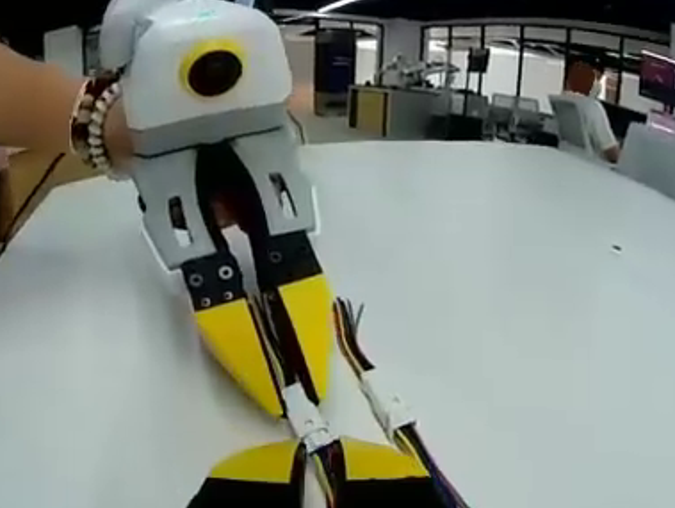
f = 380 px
pixel x=453, y=311 vs the white connector at x=309, y=417 closest: the white connector at x=309, y=417
dist the white connector at x=309, y=417 to pixel x=9, y=305: 0.235 m
foreground pick, pixel x=437, y=49 vs pixel x=9, y=305: pixel x=9, y=305
camera depth of pixel x=314, y=218: 0.164 m
pixel x=535, y=189 / pixel x=437, y=49 distance: 6.387 m
